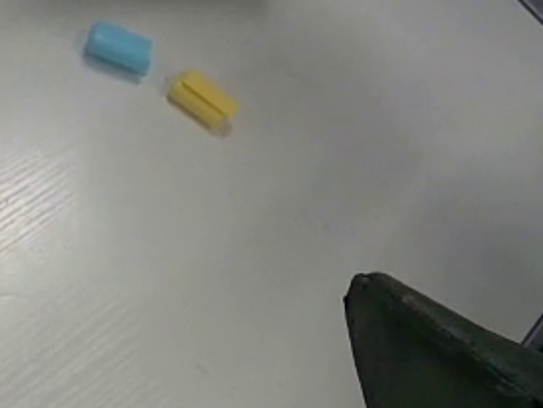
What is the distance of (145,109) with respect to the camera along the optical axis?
0.49 m

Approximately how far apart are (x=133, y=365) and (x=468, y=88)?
387 mm

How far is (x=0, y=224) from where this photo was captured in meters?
0.41

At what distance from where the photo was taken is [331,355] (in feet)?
1.55

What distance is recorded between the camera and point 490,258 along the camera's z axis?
57.6 centimetres

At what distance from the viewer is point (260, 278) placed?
47.3 centimetres

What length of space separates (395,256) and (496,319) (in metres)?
0.08

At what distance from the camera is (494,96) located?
0.67 m

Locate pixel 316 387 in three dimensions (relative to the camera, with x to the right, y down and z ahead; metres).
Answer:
(0.024, 0.106, 0.456)

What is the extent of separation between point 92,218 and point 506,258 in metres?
0.31

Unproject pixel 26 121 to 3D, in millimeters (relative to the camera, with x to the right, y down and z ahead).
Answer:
(-145, -49, 444)

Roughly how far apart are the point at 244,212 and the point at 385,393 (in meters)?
0.36

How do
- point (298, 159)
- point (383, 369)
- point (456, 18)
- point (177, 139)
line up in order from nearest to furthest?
point (383, 369) < point (177, 139) < point (298, 159) < point (456, 18)

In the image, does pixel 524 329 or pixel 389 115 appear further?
pixel 389 115

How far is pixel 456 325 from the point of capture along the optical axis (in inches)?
4.59

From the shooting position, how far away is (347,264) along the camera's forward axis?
20.12 inches

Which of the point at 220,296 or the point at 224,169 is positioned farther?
the point at 224,169

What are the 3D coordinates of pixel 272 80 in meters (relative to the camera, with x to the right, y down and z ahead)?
(-0.001, -0.088, 0.558)

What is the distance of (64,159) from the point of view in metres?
0.45

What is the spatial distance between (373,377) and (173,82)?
39.1 centimetres

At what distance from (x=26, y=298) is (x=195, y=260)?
10.5 cm

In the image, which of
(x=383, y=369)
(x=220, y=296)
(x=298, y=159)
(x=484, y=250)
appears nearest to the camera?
(x=383, y=369)

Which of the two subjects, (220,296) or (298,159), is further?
(298,159)
